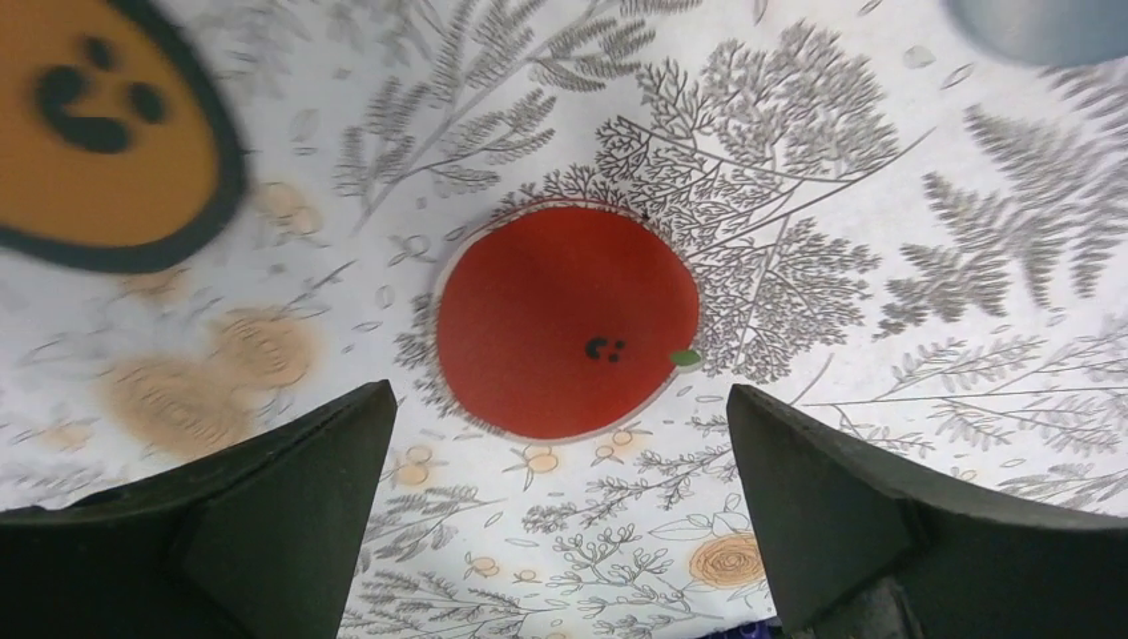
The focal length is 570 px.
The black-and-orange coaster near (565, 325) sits 17.2 cm from the camera.
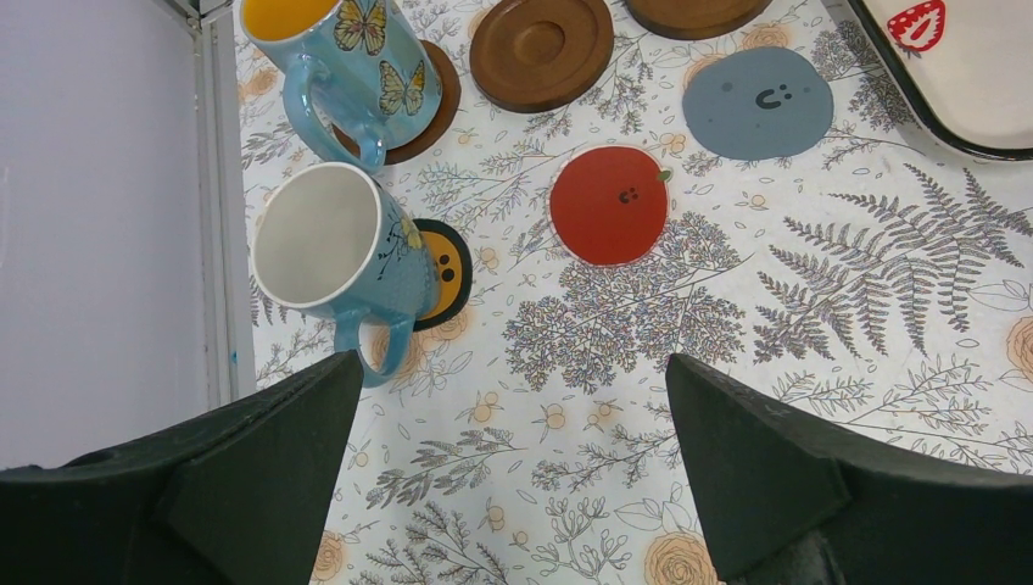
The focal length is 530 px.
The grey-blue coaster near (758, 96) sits 33.6 cm from the camera.
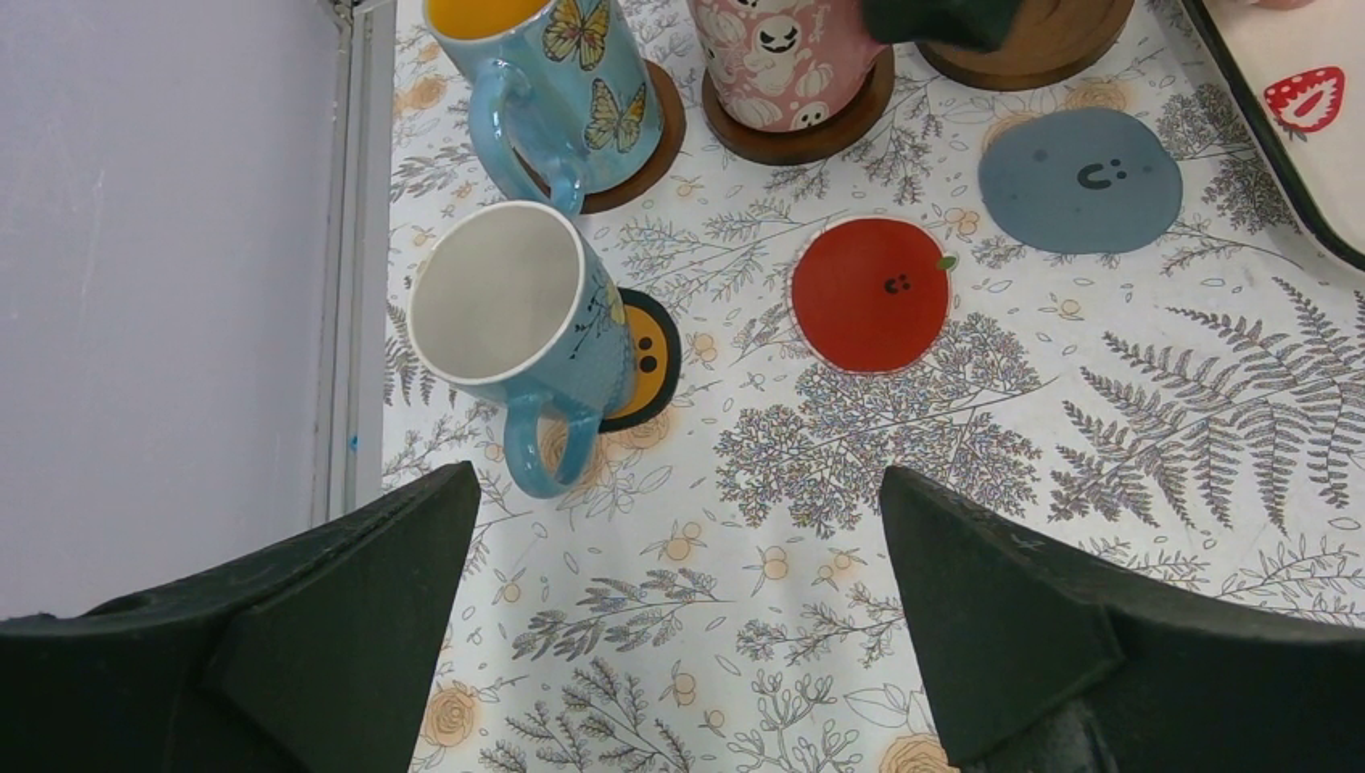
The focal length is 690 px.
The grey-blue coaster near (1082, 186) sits 33.4 cm from the camera.
